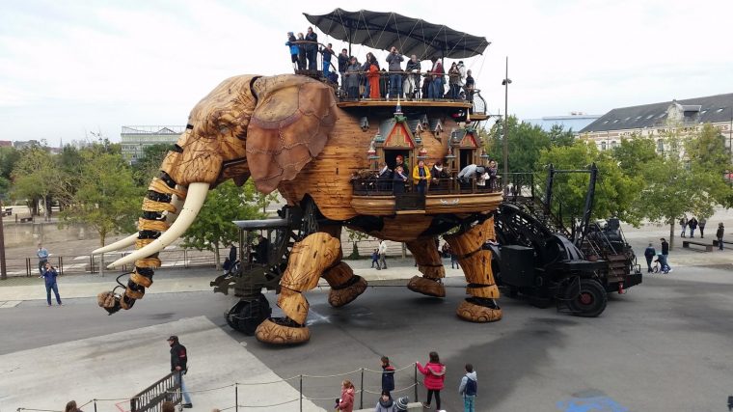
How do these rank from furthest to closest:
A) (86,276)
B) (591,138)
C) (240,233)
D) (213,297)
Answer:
(591,138)
(86,276)
(213,297)
(240,233)

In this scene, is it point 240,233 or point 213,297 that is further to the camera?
point 213,297

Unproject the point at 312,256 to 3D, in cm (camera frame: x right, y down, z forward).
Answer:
(-130, 122, 1287)

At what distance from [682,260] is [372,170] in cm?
1860

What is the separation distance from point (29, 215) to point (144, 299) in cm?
4396

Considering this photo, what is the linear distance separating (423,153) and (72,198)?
81.0ft

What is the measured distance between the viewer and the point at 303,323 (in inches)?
511

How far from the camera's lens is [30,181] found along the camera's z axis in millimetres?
45875

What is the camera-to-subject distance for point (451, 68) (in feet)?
49.3

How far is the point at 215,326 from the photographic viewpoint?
14.7 m

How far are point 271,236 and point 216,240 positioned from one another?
7.99m

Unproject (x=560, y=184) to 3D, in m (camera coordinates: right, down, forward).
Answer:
(9.57, -1.04, 26.09)

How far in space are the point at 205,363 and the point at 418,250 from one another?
8.19 meters

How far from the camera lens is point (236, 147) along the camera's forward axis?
13.1 m

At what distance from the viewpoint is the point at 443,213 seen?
1410 centimetres

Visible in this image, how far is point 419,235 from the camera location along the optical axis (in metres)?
15.1

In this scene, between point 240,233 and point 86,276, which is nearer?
point 240,233

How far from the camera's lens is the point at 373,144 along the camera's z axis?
13.5 m

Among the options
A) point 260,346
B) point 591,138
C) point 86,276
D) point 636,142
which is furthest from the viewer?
point 591,138

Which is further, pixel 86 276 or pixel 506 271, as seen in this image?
pixel 86 276

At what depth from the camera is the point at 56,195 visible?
132 ft

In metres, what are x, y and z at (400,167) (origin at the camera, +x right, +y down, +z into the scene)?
(0.85, -0.96, 13.16)

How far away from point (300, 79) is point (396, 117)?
2.61 meters
